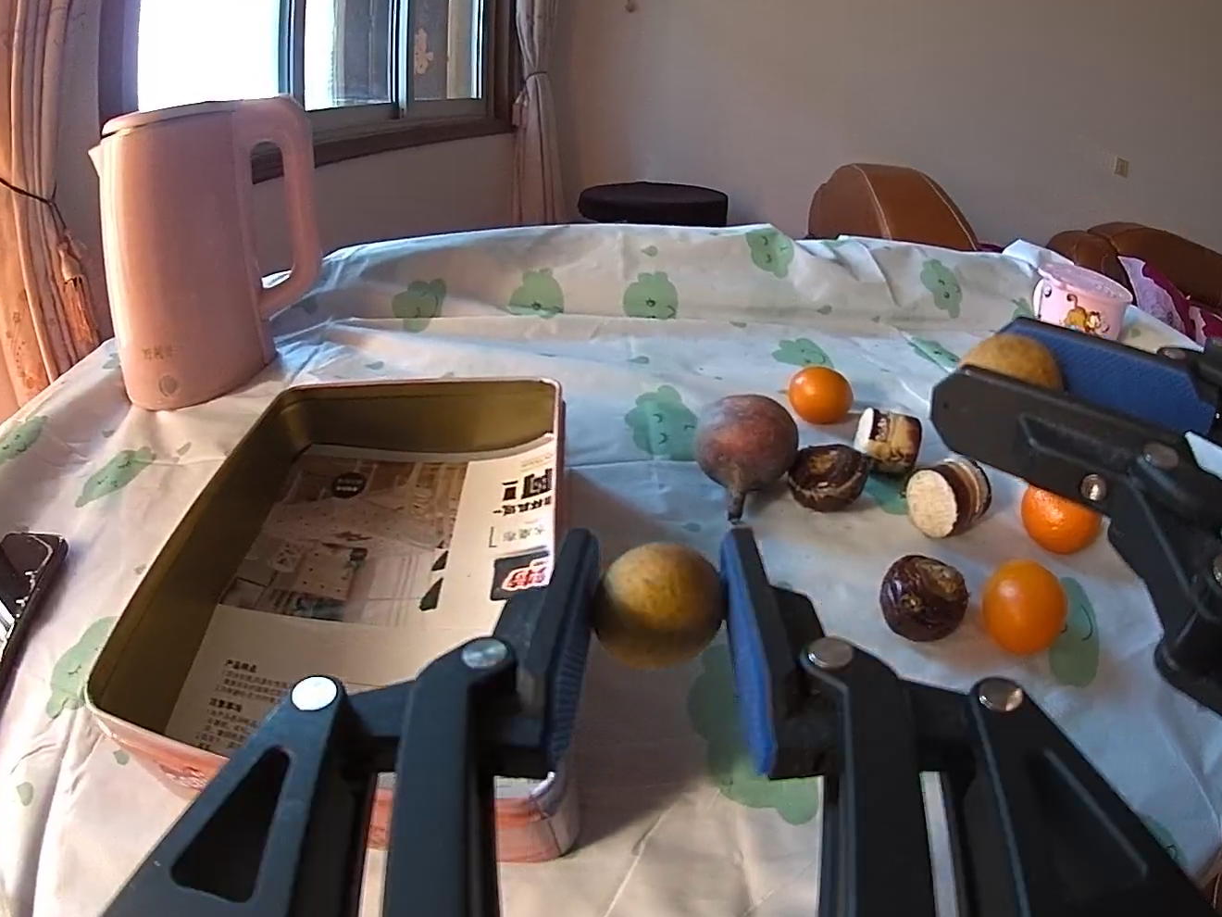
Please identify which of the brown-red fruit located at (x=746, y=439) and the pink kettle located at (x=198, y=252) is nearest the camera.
Measured from the camera, the closer of the brown-red fruit located at (x=746, y=439) and the pink kettle located at (x=198, y=252) is the brown-red fruit.
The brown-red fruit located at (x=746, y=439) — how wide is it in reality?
The true width of the brown-red fruit located at (x=746, y=439) is 1.9 inches.
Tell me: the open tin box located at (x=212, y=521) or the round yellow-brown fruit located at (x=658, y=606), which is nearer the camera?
Looking at the open tin box located at (x=212, y=521) and the round yellow-brown fruit located at (x=658, y=606), what sits nearer the lens is the round yellow-brown fruit.
